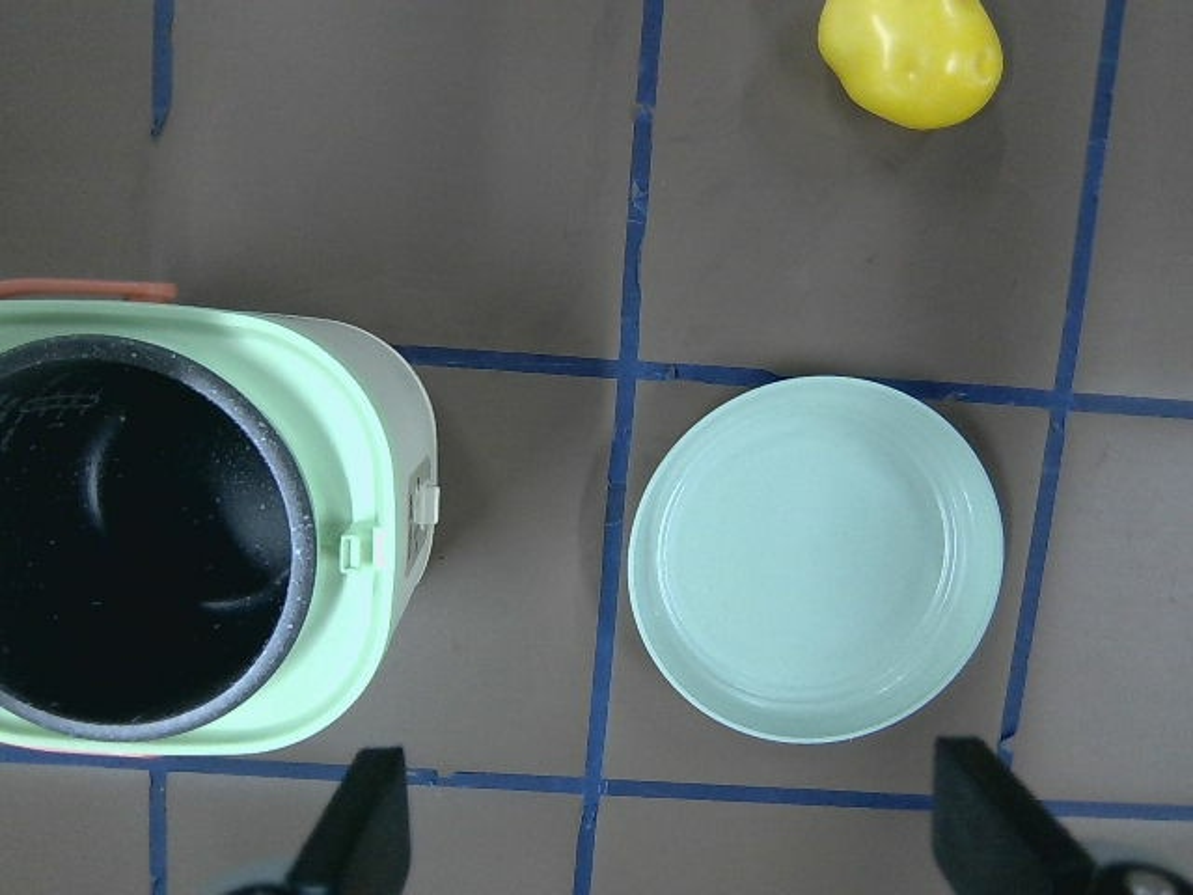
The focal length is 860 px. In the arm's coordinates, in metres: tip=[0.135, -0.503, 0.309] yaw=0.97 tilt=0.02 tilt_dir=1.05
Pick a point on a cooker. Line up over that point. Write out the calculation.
Cooker: pixel (189, 524)
Where the gripper would land: (611, 501)
Error right in the picture ≈ -0.205 m
Error up in the picture ≈ 0.002 m
Picture right, in the arm's axes = (cos(yaw), sin(yaw)) = (cos(0.97), sin(0.97)) = (0.565, 0.825)
Picture up, in the arm's axes = (-sin(yaw), cos(yaw)) = (-0.825, 0.565)
Move = error right × picture right + error up × picture up = -0.205 × (0.565, 0.825) + 0.002 × (-0.825, 0.565) = (-0.117, -0.168) m
Target = tip + move = (0.135, -0.503) + (-0.117, -0.168) = (0.018, -0.671) m
Length of the move = √((-0.117)² + (-0.168)²) = 0.205 m
Lined up before moving (within 0.02 m)? 0.205 ≥ 0.02, so no
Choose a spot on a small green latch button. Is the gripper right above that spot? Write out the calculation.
Small green latch button: pixel (355, 550)
Where the gripper would land: (611, 501)
Error right in the picture ≈ -0.092 m
Error up in the picture ≈ 0.014 m, ignoring height (the point only appears below the landing spot because of the viewpoint)
Picture right, in the arm's axes = (cos(yaw), sin(yaw)) = (cos(0.97), sin(0.97)) = (0.565, 0.825)
Picture up, in the arm's axes = (-sin(yaw), cos(yaw)) = (-0.825, 0.565)
Move = error right × picture right + error up × picture up = -0.092 × (0.565, 0.825) + 0.014 × (-0.825, 0.565) = (-0.064, -0.068) m
Target = tip + move = (0.135, -0.503) + (-0.064, -0.068) = (0.071, -0.571) m
Length of the move = √((-0.064)² + (-0.068)²) = 0.093 m
Lined up (within 0.02 m)? 0.093 ≥ 0.02, so no
